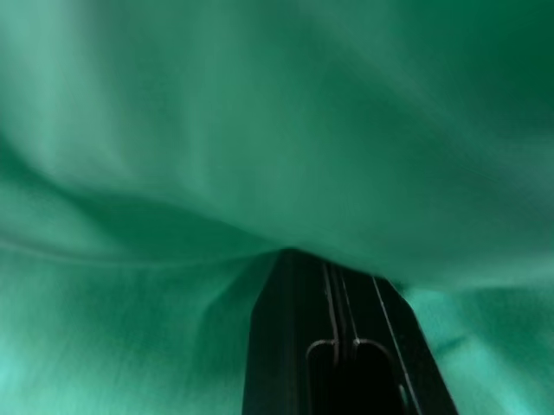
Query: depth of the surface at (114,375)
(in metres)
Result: In camera coordinates, the surface at (114,375) has a depth of 0.079 m.
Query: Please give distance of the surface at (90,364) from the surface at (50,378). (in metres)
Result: The surface at (50,378) lies at a distance from the surface at (90,364) of about 0.008 m.
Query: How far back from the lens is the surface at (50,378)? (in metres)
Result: Relative to the camera, the surface at (50,378) sits at a depth of 0.076 m.
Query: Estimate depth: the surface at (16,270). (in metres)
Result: The range from the camera to the surface at (16,270) is 0.076 m.
